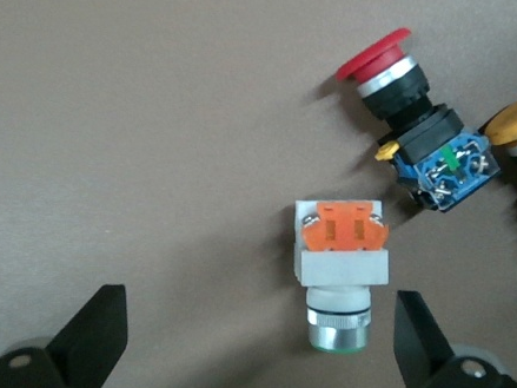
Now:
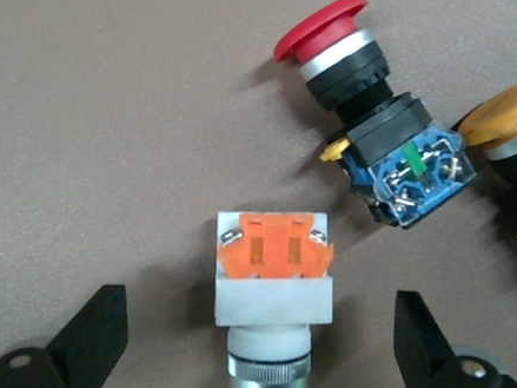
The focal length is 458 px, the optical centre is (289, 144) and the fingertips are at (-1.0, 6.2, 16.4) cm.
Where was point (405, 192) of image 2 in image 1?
[443, 184]
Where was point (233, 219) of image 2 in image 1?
[311, 207]
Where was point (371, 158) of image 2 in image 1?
[416, 158]
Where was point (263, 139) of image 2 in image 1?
[326, 142]
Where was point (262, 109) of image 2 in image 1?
[324, 117]
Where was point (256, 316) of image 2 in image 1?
[330, 278]
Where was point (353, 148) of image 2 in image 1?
[402, 150]
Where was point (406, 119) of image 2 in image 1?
[444, 127]
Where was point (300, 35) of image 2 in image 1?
[360, 64]
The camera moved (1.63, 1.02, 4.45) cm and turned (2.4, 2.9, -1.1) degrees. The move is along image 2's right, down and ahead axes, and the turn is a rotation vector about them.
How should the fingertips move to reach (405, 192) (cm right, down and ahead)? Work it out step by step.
Same point in image 1: (443, 184)
Lens distortion: small
Without the rotation = (443, 184) rotated by (-2.4, -2.9, 1.1) degrees = (417, 205)
Shift in y = 205 - 192 = 13 px
Pixels from centre = 205 - 144 = 61 px
Depth = (focal length * move down - pixels from centre * move ahead) / shift = (458 * 1.02 - 61 * 4.45) / 13 = (467.16 - 271.45) / 13 = 195.71 / 13 = 15.1 cm
Right of the camera = (x - centre x) * depth / focal length = (405 - 289) * 15.1 / 458 = 3.8 cm
Down from the camera = (y - centre y) * depth / focal length = (192 - 144) * 15.1 / 458 = 1.6 cm
Offset = (right, down, depth) - fingertips = (3.8, 1.6, 15.1) - (-1.0, 6.2, 16.4) = (4.8, -4.6, -1.3) cm
Is that point where the fingertips would close? no
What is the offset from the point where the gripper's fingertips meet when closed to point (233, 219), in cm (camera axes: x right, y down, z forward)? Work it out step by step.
Same point in image 1: (311, 207)
Lens distortion: small
Without the rotation = (311, 207) rotated by (-2.4, -2.9, 1.1) degrees = (286, 227)
Shift in x = 286 - 233 = 53 px
Pixels from centre = 286 - 289 = -3 px
Depth = (focal length * move right - pixels from centre * move ahead) / shift = (458 * 1.63 - (-3) * 4.45) / 53 = (746.54 - (-13.35)) / 53 = 759.89 / 53 = 14.3 cm
Right of the camera = (x - centre x) * depth / focal length = (233 - 289) * 14.3 / 458 = -1.7 cm
Down from the camera = (y - centre y) * depth / focal length = (219 - 144) * 14.3 / 458 = 2.3 cm
Offset = (right, down, depth) - fingertips = (-1.7, 2.3, 14.3) - (-1.0, 6.2, 16.4) = (-0.7, -3.9, -2.1) cm
Is that point where the fingertips would close? no
